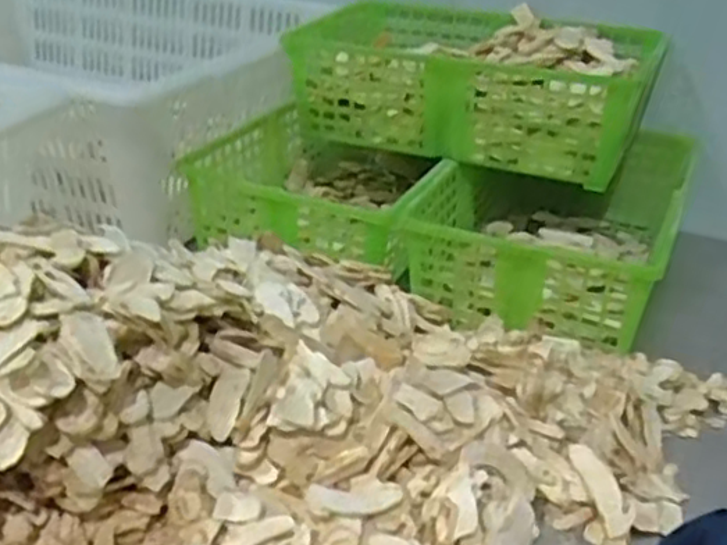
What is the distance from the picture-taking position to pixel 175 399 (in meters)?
0.525

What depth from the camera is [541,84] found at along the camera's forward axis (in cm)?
77.7

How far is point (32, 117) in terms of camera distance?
715 mm

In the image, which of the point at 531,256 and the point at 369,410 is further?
the point at 531,256

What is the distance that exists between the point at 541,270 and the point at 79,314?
381mm

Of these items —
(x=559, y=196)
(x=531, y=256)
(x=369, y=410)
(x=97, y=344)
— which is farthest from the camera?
(x=559, y=196)

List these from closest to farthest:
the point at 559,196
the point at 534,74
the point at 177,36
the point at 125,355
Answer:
the point at 125,355
the point at 534,74
the point at 559,196
the point at 177,36

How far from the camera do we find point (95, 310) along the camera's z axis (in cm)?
49.6

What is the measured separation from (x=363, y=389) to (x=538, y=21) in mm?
526

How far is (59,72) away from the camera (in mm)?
1237

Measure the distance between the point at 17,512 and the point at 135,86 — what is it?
0.815 m

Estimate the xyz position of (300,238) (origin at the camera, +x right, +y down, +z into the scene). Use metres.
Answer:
(-0.056, -0.031, 0.780)

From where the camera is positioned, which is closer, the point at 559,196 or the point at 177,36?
the point at 559,196

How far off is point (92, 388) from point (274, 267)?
0.717 ft

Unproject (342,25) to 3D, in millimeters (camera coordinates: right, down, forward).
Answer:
(-24, -286, 1009)

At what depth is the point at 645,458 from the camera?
23.29 inches

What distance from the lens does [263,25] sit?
42.74 inches

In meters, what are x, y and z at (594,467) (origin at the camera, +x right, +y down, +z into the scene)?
(0.149, 0.126, 0.558)

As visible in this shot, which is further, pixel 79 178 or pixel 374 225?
pixel 79 178

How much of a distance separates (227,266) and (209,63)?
56.6cm

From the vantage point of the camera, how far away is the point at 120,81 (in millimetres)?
1205

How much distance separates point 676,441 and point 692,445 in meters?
0.012

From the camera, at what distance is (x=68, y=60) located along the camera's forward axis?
4.021ft
